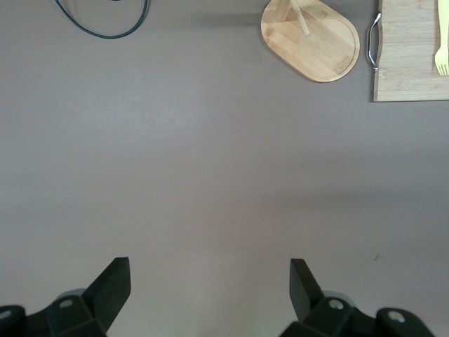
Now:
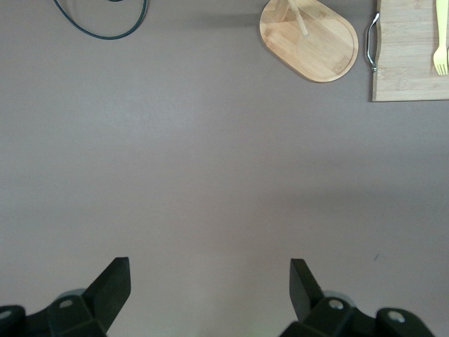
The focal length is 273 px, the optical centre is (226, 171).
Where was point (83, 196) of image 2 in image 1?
[83, 195]
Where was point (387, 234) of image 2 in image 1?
[388, 234]
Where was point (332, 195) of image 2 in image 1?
[333, 195]
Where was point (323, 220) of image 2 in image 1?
[323, 220]
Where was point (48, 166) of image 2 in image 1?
[48, 166]
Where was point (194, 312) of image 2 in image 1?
[194, 312]
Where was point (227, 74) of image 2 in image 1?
[228, 73]
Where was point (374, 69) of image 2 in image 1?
[375, 69]
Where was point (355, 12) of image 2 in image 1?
[356, 12]
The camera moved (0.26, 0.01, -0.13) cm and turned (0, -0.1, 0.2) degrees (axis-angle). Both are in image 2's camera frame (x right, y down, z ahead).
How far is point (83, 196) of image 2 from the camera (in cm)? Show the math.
Match in image 1: (83, 195)
Lens distortion: small
Without the rotation = (83, 195) rotated by (0, 0.1, -0.2) degrees = (84, 195)
Shift in x = 84 - 83 = 1 px, too small to triangulate
Estimated depth ≈ 64.2 cm
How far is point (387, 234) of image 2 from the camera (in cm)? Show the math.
Match in image 1: (388, 234)
Lens distortion: small
Without the rotation = (388, 234) rotated by (0, 0.1, -0.2) degrees = (389, 233)
Shift in x = 389 - 387 = 2 px, too small to triangulate
Estimated depth ≈ 62.7 cm
